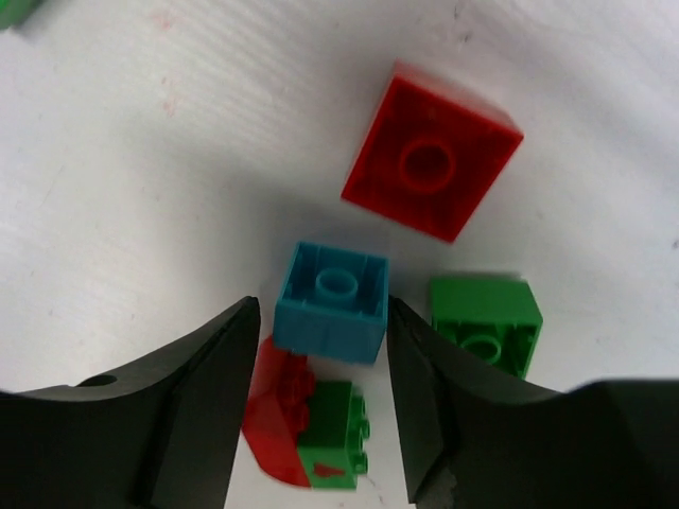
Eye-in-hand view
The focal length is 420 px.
Q: If someone at the camera is told to take the leftmost of the two, which do they pick, the blue lego at column 333, row 301 or the red square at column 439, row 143?
(1) the red square
(2) the blue lego
A: (2) the blue lego
Q: Looking at a see-through print of this image from the printed side, is the blue lego at column 333, row 301 to the left or right of the red square?
(1) left
(2) right
A: (1) left
Q: Calling sorted(objects, key=lambda o: o.y) on pixel coordinates with y pointing down, which is last, the red square or the blue lego at column 333, row 301?
(1) the red square
(2) the blue lego
A: (2) the blue lego
Q: If a hand at the photo's centre retreats from the dark green lego at column 489, row 315, does it go right or left?
(1) right
(2) left
A: (2) left
